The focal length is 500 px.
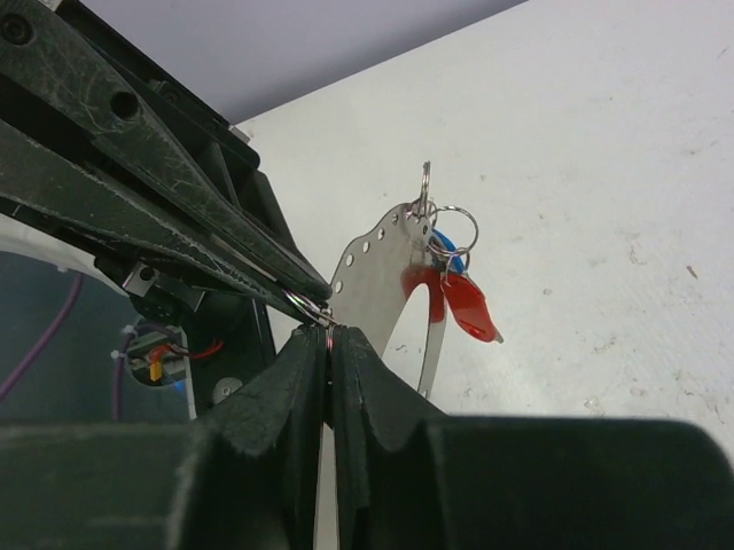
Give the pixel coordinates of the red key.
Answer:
(460,303)

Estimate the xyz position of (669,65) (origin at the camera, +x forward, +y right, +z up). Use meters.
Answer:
(0.517, 0.305, 0.212)

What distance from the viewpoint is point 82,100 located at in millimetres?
136

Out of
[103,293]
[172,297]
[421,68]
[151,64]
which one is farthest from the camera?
[421,68]

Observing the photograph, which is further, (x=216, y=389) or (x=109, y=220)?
(x=216, y=389)

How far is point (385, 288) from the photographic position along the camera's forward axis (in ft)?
0.561

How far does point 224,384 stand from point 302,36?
409 mm

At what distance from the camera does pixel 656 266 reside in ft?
1.369

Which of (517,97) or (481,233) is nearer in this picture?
(481,233)

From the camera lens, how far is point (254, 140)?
1.977 ft

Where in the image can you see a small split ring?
(455, 221)

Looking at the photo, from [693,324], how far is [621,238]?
89 millimetres

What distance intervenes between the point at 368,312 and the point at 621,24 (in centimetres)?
56.3

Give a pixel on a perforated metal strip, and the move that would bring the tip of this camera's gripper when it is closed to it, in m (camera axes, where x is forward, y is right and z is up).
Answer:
[376, 269], offset (0.019, 0.015, 0.020)

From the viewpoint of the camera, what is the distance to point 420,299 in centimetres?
44.7

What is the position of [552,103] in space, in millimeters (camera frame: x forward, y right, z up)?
(526, 191, 178)

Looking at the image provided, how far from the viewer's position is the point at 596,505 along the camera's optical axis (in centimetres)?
3.2

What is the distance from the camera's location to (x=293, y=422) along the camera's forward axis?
0.083 metres

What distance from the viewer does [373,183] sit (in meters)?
0.527

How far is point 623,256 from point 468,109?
23.0 centimetres
